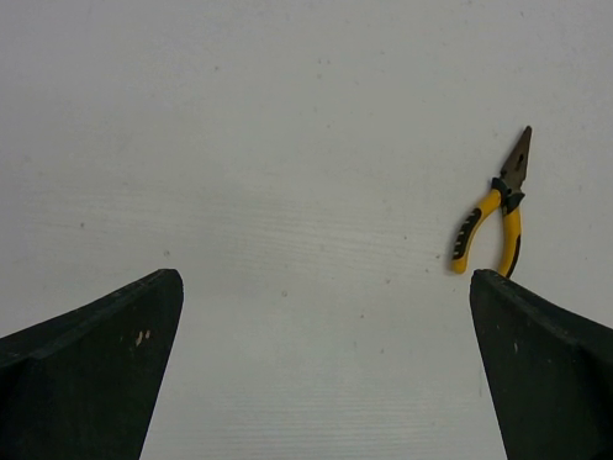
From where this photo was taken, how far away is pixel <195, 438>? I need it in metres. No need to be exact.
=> It's about 0.35 m away.
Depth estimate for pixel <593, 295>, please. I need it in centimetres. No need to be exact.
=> 43 cm.
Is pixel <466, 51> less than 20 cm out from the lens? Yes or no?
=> No
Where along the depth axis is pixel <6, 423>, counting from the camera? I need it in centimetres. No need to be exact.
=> That's 8 cm.
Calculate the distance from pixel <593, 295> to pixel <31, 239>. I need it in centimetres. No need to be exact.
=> Just about 47 cm.
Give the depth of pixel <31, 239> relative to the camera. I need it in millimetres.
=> That's 346 mm.
